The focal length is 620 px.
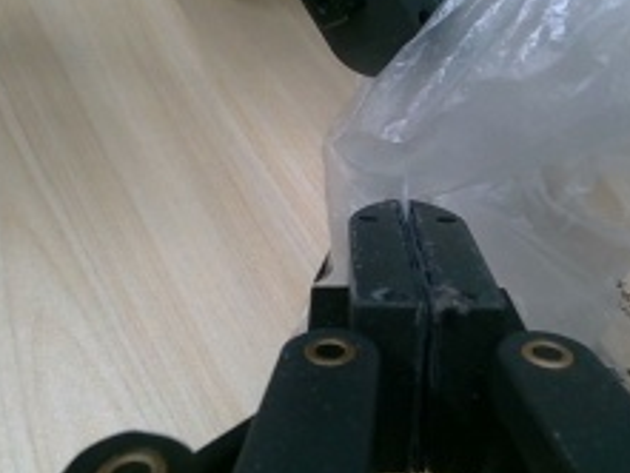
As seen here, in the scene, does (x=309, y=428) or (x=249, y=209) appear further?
(x=249, y=209)

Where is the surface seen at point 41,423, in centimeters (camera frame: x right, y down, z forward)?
(-7.1, 4.9, 16.7)

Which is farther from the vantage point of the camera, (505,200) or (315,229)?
(315,229)

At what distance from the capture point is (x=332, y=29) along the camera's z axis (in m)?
0.115

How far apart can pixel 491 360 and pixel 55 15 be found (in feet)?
0.771

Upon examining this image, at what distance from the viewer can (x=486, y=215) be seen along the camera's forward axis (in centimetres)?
15.8

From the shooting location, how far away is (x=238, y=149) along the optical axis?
0.656 feet

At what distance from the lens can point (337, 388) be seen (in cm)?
6.6

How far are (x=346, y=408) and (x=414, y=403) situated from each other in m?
0.019

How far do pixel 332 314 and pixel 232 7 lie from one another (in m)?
0.179

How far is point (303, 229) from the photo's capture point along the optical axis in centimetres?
18.2

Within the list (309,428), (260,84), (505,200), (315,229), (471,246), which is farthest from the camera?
(260,84)

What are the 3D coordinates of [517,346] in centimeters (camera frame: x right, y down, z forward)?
(2.4, 1.3, 7.2)

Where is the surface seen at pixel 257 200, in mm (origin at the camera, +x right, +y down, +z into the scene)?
(-17, -11, 189)

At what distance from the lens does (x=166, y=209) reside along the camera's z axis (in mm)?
193

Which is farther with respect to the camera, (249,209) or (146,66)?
(146,66)

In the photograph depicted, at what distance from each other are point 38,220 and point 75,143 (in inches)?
1.19

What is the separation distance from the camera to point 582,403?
0.205 ft

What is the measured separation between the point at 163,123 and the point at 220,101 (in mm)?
21

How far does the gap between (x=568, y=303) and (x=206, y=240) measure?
10.2 cm

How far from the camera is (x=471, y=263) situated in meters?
0.086

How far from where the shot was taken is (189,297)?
0.178m

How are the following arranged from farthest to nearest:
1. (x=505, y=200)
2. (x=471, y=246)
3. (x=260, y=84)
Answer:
(x=260, y=84) → (x=505, y=200) → (x=471, y=246)
